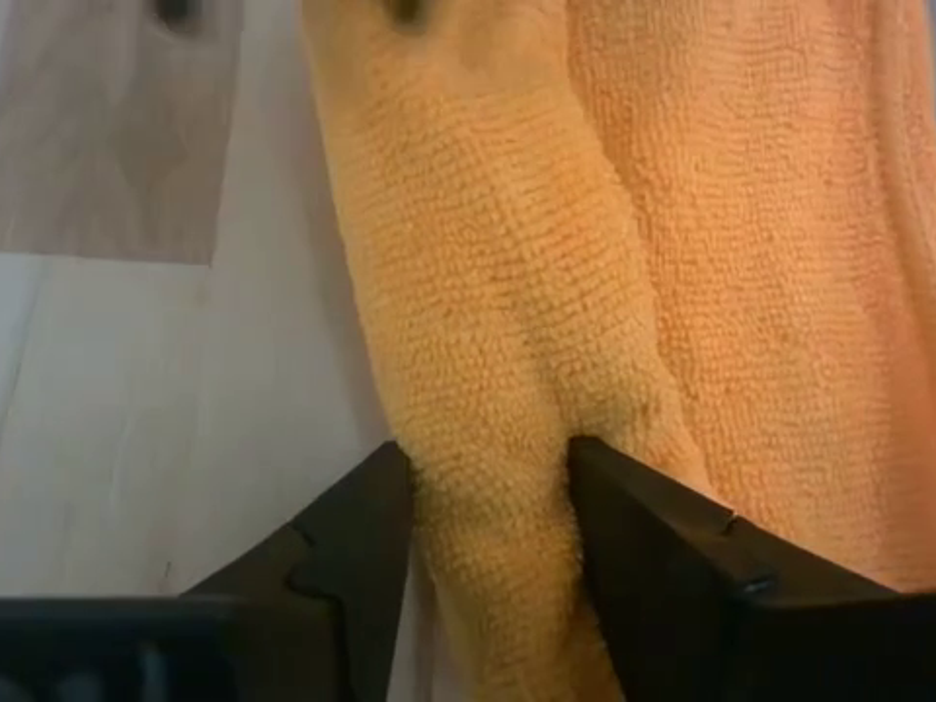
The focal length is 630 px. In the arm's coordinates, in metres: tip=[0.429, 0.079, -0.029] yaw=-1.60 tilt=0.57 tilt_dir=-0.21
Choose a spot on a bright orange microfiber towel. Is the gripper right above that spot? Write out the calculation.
Bright orange microfiber towel: pixel (671, 272)
Where the gripper would land: (491, 460)
Offset right in the picture ≈ 0.031 m
Offset up in the picture ≈ 0.032 m
Picture right, in the arm's axes = (cos(yaw), sin(yaw)) = (cos(-1.60), sin(-1.60)) = (-0.029, -1.000)
Picture up, in the arm's axes = (-sin(yaw), cos(yaw)) = (1.000, -0.029)
Move = offset right · picture right + offset up · picture up = 0.031 · (-0.029, -1.000) + 0.032 · (1.000, -0.029) = (0.031, -0.032) m
New position = tip + move = (0.429, 0.079) + (0.031, -0.032) = (0.460, 0.047) m
Length of the move = √(0.031² + (-0.032)²) = 0.045 m
Lined up (within 0.02 m)? 0.045 ≥ 0.02, so no
